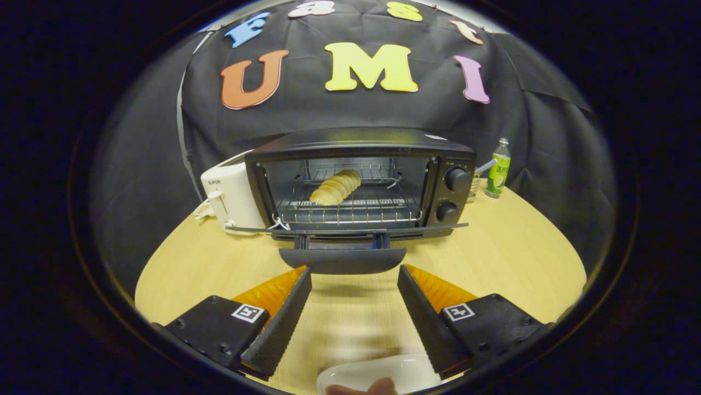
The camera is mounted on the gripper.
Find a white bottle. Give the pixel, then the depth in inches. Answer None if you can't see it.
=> None
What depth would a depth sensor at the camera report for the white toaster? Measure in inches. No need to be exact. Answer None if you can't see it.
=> 11 in
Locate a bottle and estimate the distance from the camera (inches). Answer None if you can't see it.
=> column 498, row 168, 15 in
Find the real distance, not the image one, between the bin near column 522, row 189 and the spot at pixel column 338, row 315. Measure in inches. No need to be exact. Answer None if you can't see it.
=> None
